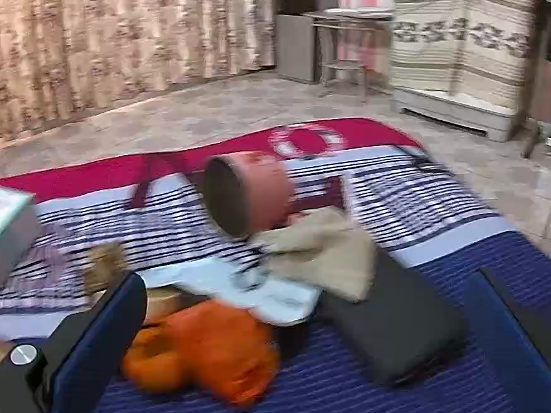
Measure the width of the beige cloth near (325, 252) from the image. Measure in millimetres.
81 millimetres
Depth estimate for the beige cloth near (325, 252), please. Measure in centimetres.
28.9 centimetres
